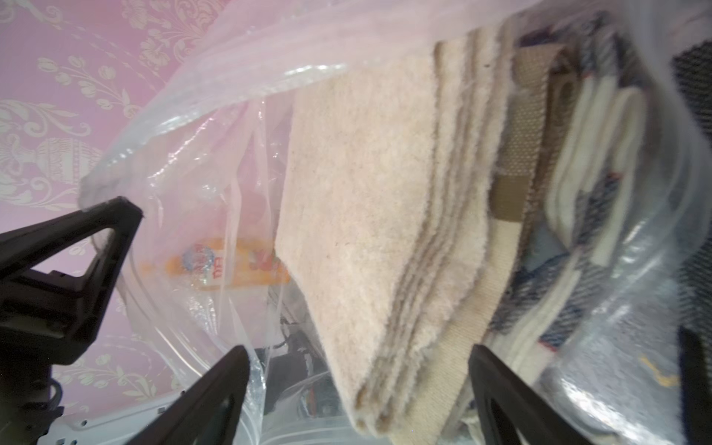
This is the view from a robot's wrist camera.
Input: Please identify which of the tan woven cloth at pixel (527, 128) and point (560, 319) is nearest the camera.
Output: the tan woven cloth at pixel (527, 128)
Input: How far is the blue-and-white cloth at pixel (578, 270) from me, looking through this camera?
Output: 0.147 m
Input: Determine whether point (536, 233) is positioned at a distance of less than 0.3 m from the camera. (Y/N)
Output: Y
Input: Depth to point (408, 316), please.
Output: 0.149 m
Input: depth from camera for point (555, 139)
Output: 0.128 m
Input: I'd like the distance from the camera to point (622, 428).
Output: 0.135 m
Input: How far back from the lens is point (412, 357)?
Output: 0.151 m
